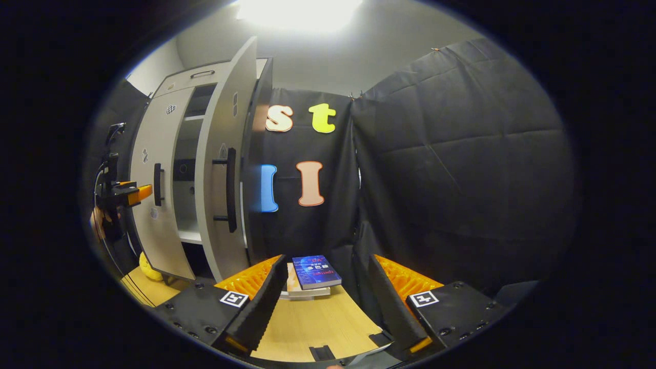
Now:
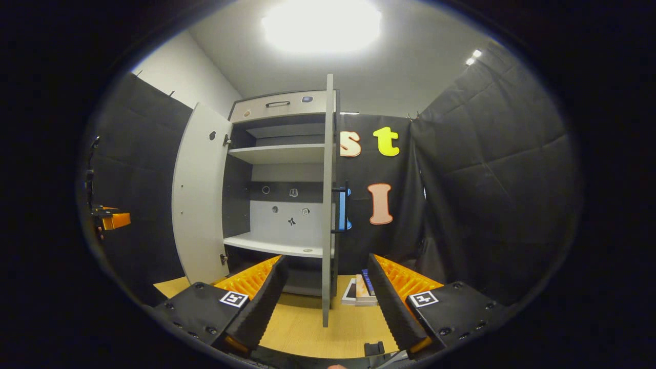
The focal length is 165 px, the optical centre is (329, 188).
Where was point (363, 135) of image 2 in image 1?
[297, 110]
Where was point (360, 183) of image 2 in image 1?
[288, 160]
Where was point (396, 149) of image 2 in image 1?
[332, 127]
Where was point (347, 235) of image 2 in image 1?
[274, 218]
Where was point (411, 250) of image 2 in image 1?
[346, 235]
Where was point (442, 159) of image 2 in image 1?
[381, 138]
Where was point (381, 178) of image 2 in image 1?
[312, 155]
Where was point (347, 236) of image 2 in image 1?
[274, 218]
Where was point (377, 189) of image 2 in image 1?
[307, 168]
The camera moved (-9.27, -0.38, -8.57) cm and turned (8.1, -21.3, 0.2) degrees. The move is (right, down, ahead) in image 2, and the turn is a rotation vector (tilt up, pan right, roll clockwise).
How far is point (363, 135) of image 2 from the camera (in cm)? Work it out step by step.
In image 1: (297, 110)
Lens distortion: too large to triangulate
Depth by eye: about 121.4 cm
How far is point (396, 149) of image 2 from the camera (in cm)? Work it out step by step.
In image 1: (332, 127)
Lens distortion: too large to triangulate
Depth by eye: about 116.4 cm
